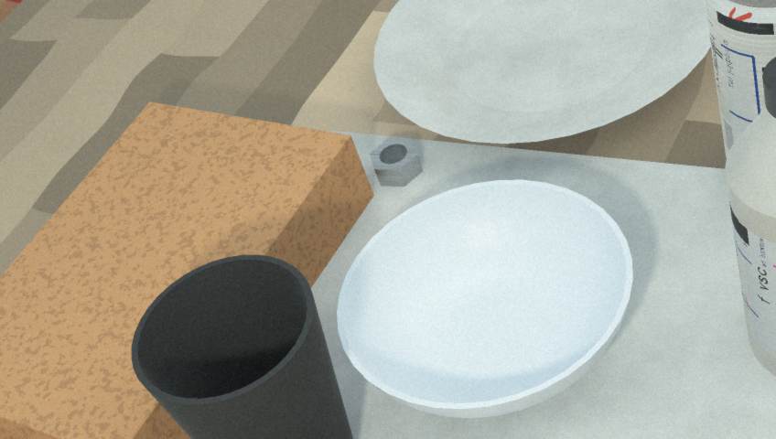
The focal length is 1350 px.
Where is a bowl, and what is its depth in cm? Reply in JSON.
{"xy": [486, 298], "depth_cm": 68.1}
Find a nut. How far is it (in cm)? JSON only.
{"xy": [389, 165], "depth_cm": 75.9}
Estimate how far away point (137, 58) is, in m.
0.934
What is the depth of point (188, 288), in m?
0.603
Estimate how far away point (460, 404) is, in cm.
59.1
